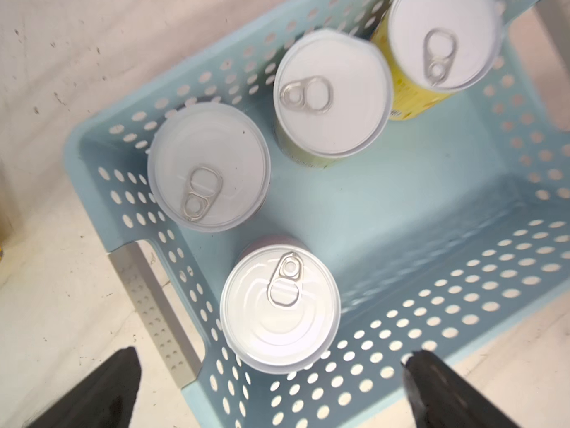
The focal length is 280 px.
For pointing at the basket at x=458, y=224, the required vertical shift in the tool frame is down.
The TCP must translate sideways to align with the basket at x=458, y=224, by 0.157 m to the right.
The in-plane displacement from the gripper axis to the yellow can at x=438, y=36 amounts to 0.105 m to the right and 0.099 m up.
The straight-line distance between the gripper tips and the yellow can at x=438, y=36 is 0.205 m.
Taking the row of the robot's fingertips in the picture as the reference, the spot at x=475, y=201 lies above it.
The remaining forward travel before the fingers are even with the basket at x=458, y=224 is 0.147 m.
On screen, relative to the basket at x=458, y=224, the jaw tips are lower.
